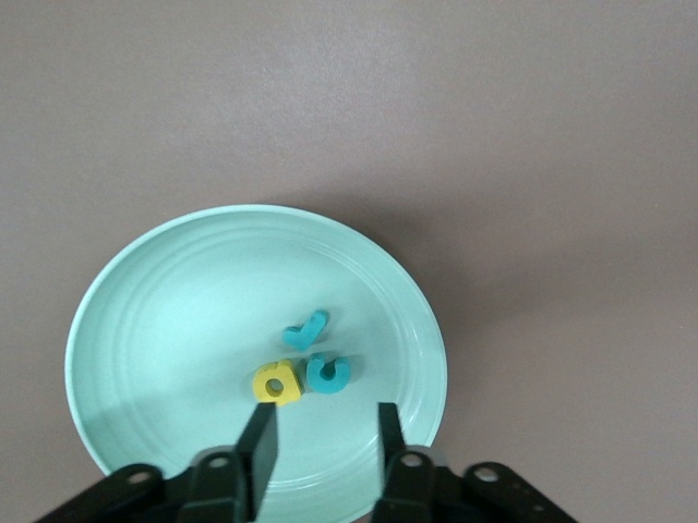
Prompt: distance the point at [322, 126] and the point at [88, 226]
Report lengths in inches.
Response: Roughly 5.2 inches.

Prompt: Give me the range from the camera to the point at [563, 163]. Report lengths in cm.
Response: Roughly 22.8 centimeters.

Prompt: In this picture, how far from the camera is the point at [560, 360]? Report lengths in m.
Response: Roughly 0.257 meters.

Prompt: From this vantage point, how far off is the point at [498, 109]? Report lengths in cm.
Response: Roughly 21.9 centimeters.

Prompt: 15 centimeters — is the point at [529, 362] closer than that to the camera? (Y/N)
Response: N.

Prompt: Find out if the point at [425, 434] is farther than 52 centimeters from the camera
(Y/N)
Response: N.

